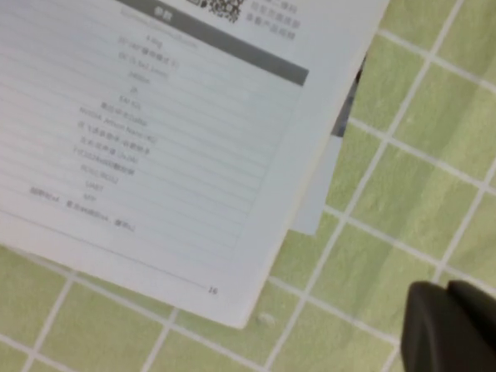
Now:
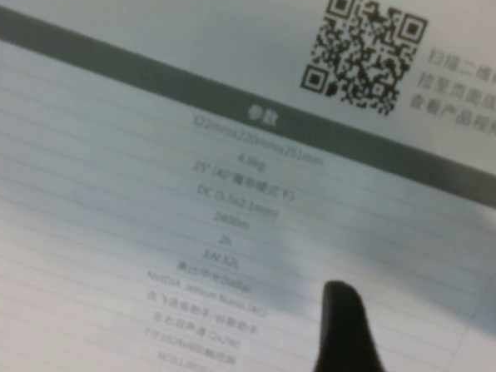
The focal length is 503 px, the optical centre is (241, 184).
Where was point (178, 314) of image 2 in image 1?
[97, 139]
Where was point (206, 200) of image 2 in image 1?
[123, 63]
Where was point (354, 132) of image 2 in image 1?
[215, 30]
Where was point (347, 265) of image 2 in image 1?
[208, 113]
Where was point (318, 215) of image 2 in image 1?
[192, 80]
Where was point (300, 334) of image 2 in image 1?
[177, 156]
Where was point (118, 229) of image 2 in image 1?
[62, 77]
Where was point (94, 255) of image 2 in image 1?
[43, 94]
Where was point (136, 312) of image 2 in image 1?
[69, 135]
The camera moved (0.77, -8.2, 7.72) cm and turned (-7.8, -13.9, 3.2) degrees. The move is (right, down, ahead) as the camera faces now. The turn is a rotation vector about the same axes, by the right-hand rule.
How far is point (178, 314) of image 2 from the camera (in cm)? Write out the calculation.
Match in image 1: (97, 139)
Lens distortion: small
Without the rotation = (97, 139) rotated by (7.8, 13.9, -3.2) degrees = (217, 76)
Shift in y = 76 - 314 = -238 px
Pixels from centre = 76 - 184 = -108 px
Depth = (focal length * move down - pixels from centre * move ahead) / shift = (503 * (-8.2) - (-108) * 7.72) / (-238) = (-4124.6 - (-833.76)) / (-238) = -3290.84 / (-238) = 13.8 cm
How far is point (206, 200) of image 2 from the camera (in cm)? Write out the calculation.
Match in image 1: (123, 63)
Lens distortion: small
Without the rotation = (123, 63) rotated by (7.8, 13.9, -3.2) degrees = (236, -4)
Shift in y = -4 - 200 = -204 px
Pixels from centre = -4 - 184 = -188 px
Depth = (focal length * move down - pixels from centre * move ahead) / shift = (503 * (-8.2) - (-188) * 7.72) / (-204) = (-4124.6 - (-1451.36)) / (-204) = -2673.24 / (-204) = 13.1 cm
